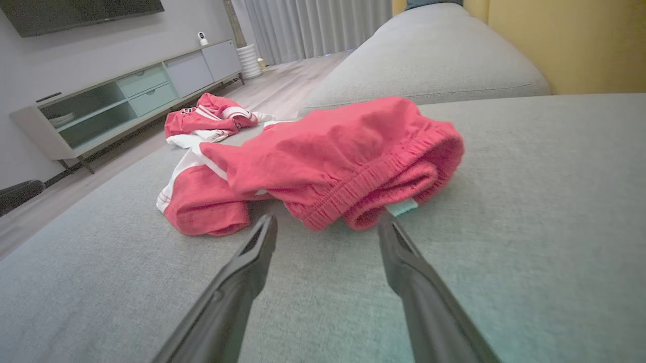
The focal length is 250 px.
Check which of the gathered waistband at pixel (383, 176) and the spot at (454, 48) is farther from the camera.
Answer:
The spot at (454, 48).
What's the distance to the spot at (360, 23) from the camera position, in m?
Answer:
3.19 m.
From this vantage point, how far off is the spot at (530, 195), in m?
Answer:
0.17 m.
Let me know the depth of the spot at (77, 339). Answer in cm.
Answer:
18 cm.
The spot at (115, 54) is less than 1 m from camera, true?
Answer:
Nope.
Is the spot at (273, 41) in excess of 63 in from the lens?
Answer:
Yep.
